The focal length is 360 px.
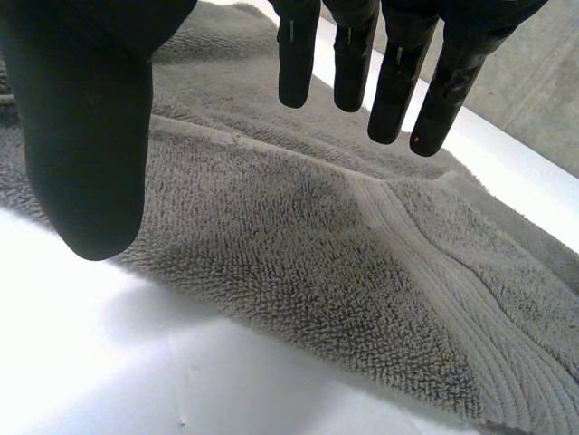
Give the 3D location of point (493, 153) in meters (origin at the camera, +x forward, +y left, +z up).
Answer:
(0.465, -0.272, 0.080)

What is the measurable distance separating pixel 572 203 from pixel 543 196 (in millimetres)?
48

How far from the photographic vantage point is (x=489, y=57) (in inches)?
22.70

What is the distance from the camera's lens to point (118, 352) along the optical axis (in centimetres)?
16.8

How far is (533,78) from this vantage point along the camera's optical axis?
53.7 cm

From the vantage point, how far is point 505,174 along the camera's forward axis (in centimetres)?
41.6

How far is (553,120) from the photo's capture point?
0.528 m

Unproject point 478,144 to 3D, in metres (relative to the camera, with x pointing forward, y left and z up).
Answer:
(0.471, -0.255, 0.093)

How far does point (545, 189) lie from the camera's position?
16.64 inches

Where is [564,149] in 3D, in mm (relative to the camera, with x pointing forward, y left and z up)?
(523, -413, 97)

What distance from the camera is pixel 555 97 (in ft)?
1.711

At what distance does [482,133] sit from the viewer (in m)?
0.524

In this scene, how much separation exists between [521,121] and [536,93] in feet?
0.143

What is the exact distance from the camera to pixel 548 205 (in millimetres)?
385
